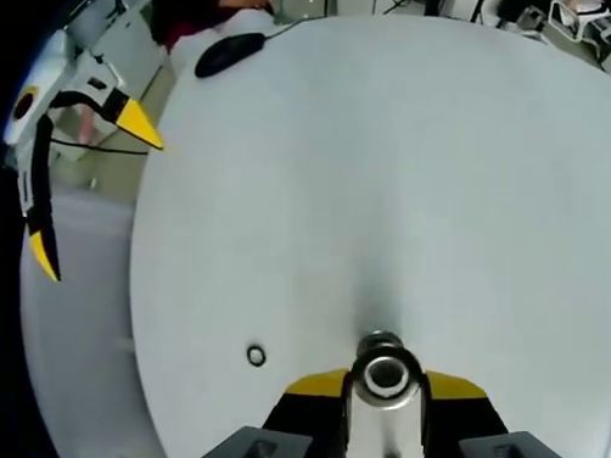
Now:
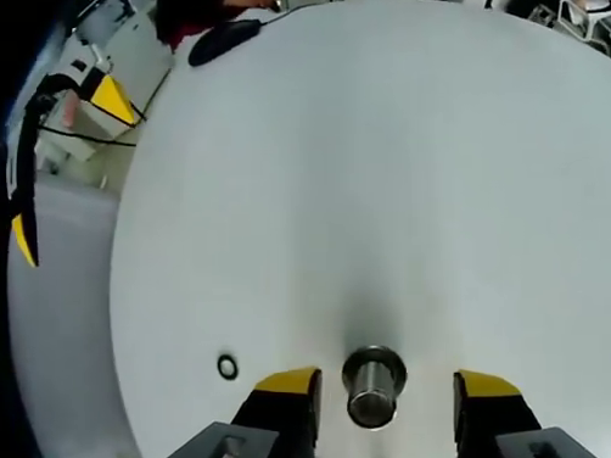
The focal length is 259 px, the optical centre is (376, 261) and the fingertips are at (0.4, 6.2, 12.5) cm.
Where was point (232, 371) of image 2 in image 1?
[260, 359]
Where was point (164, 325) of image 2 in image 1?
[191, 323]
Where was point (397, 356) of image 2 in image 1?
[402, 344]
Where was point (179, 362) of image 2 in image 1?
[207, 355]
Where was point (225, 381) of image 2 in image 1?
[254, 368]
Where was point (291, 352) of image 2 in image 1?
[309, 340]
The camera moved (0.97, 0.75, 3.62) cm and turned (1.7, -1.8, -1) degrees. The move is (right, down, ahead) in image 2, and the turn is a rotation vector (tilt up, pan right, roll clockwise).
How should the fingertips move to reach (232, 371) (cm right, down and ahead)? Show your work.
Match in image 1: (260, 359)
Lens distortion: too large to triangulate
Depth by eye: about 15.0 cm
Right of the camera: about -10.1 cm
Down from the camera: about 7.7 cm
From the fingertips = (right, down, depth) - fingertips = (-10.1, 7.7, 15.0) - (0.4, 6.2, 12.5) = (-10.5, 1.5, 2.5) cm
Between the fingers? no
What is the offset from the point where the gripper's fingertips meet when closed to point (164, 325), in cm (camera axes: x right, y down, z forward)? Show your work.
Match in image 1: (191, 323)
Lens distortion: too large to triangulate
Depth by eye: about 15.6 cm
Right of the camera: about -17.5 cm
Down from the camera: about 5.3 cm
From the fingertips = (right, down, depth) - fingertips = (-17.5, 5.3, 15.6) - (0.4, 6.2, 12.5) = (-17.9, -0.9, 3.1) cm
Between the fingers? no
